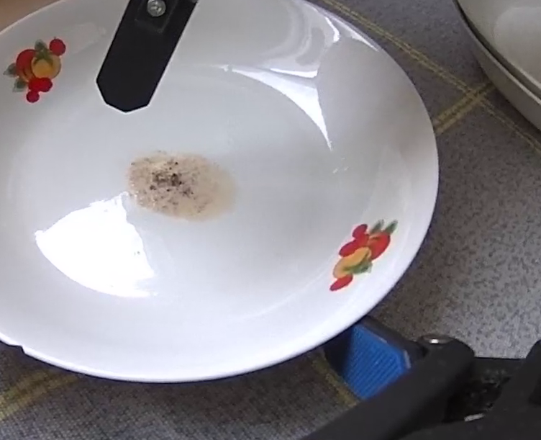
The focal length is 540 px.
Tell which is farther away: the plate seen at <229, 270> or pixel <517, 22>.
Pixel <517, 22>.

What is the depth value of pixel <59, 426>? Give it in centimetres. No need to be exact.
About 14 centimetres.

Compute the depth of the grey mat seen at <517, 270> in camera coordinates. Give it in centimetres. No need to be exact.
About 18 centimetres.

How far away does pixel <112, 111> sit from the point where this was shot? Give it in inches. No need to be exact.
About 8 inches.

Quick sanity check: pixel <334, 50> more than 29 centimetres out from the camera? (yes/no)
No.

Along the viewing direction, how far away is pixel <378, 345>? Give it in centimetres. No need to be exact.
About 11 centimetres.

